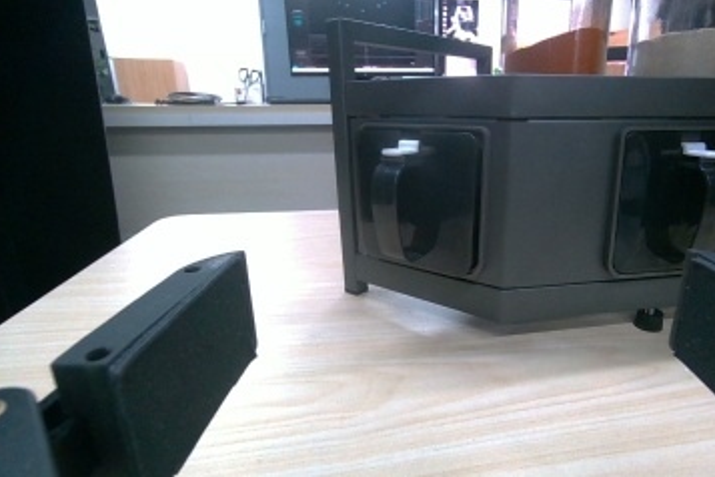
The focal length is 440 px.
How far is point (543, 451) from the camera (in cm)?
17.4
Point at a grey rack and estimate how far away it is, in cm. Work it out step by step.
Location: (553, 197)
Edges: (560, 318), (587, 77)
Apparent size = √((587 − 560)² + (318 − 77)²) = 243 px
Physical size ≈ 13.9 cm
Depth = focal length × physical size ÷ apparent size = 440 × 13.9 ÷ 243 = 25.2 cm
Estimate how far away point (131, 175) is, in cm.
145.3
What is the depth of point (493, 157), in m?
0.239
